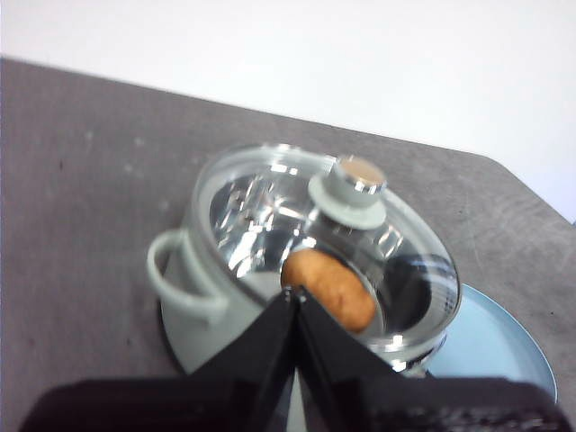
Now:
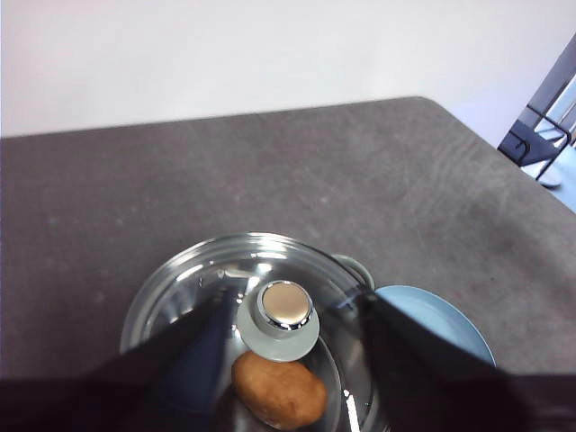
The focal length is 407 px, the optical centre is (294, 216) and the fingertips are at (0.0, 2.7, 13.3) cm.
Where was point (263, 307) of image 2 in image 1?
[342, 169]
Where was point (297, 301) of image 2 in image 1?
[370, 173]
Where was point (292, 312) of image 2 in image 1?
[367, 180]
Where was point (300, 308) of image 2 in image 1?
[372, 178]
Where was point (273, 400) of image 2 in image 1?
[322, 288]
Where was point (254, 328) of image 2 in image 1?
[326, 197]
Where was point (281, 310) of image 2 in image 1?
[356, 174]
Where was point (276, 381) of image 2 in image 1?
[328, 274]
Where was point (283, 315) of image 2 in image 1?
[358, 176]
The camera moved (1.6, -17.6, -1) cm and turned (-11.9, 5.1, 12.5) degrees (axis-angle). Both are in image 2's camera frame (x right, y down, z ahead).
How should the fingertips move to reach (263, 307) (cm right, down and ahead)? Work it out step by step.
Same point in image 1: (342, 169)
Lens distortion: small
With the camera's turn undone = (342, 169) rotated by (11.9, -5.1, -12.5) degrees = (286, 75)
Shift in y = 75 - 307 = -232 px
Pixels from centre = 75 - 216 = -141 px
Depth = (focal length * move down - pixels from centre * move ahead) / shift = (407 * (-17.6) - (-141) * (-1)) / (-232) = (-7163.2 - 141) / (-232) = -7304.2 / (-232) = 31.5 cm
Right of the camera = (x - centre x) * depth / focal length = (263 - 294) * 31.5 / 407 = -2.4 cm
Down from the camera = (y - centre y) * depth / focal length = (307 - 216) * 31.5 / 407 = 7.0 cm
Offset = (right, down, depth) - fingertips = (-2.4, 7.0, 31.5) - (0.0, 2.7, 13.3) = (-2.4, 4.3, 18.2) cm
Between the fingers? no
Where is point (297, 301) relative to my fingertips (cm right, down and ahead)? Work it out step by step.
Same point in image 1: (370, 173)
Lens distortion: small
With the camera's turn undone = (370, 173) rotated by (11.9, -5.1, -12.5) degrees = (315, 74)
Shift in y = 74 - 301 = -227 px
Pixels from centre = 74 - 216 = -142 px
Depth = (focal length * move down - pixels from centre * move ahead) / shift = (407 * (-17.6) - (-142) * (-1)) / (-227) = (-7163.2 - 142) / (-227) = -7305.2 / (-227) = 32.2 cm
Right of the camera = (x - centre x) * depth / focal length = (297 - 294) * 32.2 / 407 = 0.2 cm
Down from the camera = (y - centre y) * depth / focal length = (301 - 216) * 32.2 / 407 = 6.7 cm
Offset = (right, down, depth) - fingertips = (0.2, 6.7, 32.2) - (0.0, 2.7, 13.3) = (0.2, 4.0, 18.9) cm
Between the fingers? no
